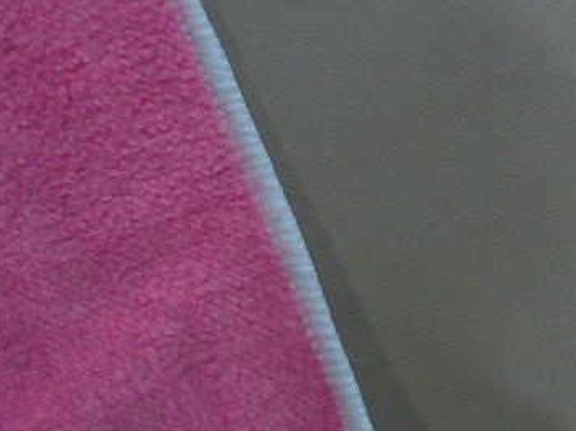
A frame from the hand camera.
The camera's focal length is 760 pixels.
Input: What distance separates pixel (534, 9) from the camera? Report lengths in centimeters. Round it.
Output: 16 centimeters
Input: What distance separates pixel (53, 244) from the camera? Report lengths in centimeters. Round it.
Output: 17 centimeters
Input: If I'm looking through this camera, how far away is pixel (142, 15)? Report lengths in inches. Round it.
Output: 6 inches
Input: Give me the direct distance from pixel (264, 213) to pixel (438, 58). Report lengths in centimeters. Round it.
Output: 5 centimeters
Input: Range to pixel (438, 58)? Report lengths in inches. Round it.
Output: 6 inches
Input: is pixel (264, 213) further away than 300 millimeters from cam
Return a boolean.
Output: False
